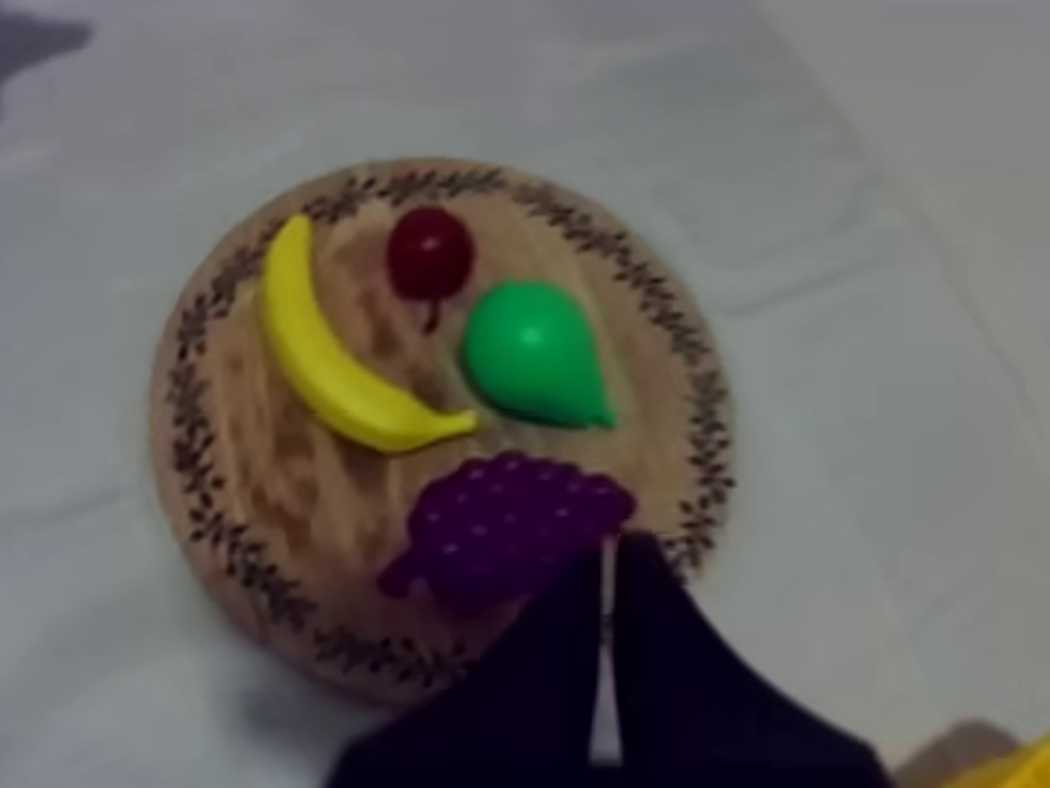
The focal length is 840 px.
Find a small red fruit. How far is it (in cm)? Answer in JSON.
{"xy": [429, 246], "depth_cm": 40.7}
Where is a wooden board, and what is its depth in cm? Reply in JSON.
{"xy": [282, 498], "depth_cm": 36.9}
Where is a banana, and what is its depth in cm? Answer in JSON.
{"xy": [358, 403], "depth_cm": 37.3}
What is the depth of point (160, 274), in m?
0.39
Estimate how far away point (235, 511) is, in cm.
35.6
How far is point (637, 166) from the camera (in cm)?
51.8
